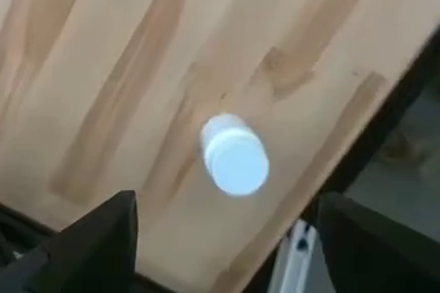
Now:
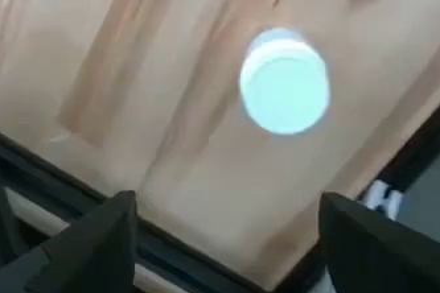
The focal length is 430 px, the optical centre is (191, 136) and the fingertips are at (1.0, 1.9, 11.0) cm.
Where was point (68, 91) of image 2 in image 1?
[58, 163]
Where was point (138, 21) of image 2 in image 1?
[117, 110]
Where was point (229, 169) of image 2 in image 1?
[188, 220]
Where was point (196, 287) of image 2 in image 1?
out of view
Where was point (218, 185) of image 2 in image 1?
[180, 233]
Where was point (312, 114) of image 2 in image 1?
[258, 179]
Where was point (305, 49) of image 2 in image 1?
[247, 129]
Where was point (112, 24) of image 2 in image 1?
[97, 112]
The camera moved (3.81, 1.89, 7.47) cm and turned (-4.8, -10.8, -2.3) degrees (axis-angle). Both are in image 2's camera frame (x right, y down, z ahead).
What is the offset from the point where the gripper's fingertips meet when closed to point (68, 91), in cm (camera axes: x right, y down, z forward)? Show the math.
Match in image 1: (58, 163)
Lens distortion: small
Corrected for the turn = (58, 163) rotated by (4.8, 10.8, 2.3) degrees = (143, 123)
Shift in x = 143 - 68 = 75 px
Pixels from centre = 143 - 191 = -48 px
Depth = (focal length * move right - pixels from centre * move ahead) / shift = (430 * 3.81 - (-48) * 7.47) / 75 = (1638.3 - (-358.56)) / 75 = 1996.86 / 75 = 26.6 cm
Right of the camera = (x - centre x) * depth / focal length = (68 - 191) * 26.6 / 430 = -7.6 cm
Down from the camera = (y - centre y) * depth / focal length = (91 - 136) * 26.6 / 430 = -2.8 cm
Offset = (right, down, depth) - fingertips = (-7.6, -2.8, 26.6) - (1.0, 1.9, 11.0) = (-8.6, -4.7, 15.6) cm
Would closing now pinch that exact spot? no
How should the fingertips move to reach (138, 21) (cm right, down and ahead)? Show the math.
Match in image 1: (117, 110)
Lens distortion: small
Corrected for the turn = (117, 110) rotated by (4.8, 10.8, 2.3) degrees = (200, 73)
Shift in x = 200 - 138 = 62 px
Pixels from centre = 200 - 191 = 9 px
Depth = (focal length * move right - pixels from centre * move ahead) / shift = (430 * 3.81 - 9 * 7.47) / 62 = (1638.3 - 67.23) / 62 = 1571.07 / 62 = 25.3 cm
Right of the camera = (x - centre x) * depth / focal length = (138 - 191) * 25.3 / 430 = -3.1 cm
Down from the camera = (y - centre y) * depth / focal length = (21 - 136) * 25.3 / 430 = -6.8 cm
Offset = (right, down, depth) - fingertips = (-3.1, -6.8, 25.3) - (1.0, 1.9, 11.0) = (-4.1, -8.7, 14.3) cm
Would closing now pinch that exact spot? no
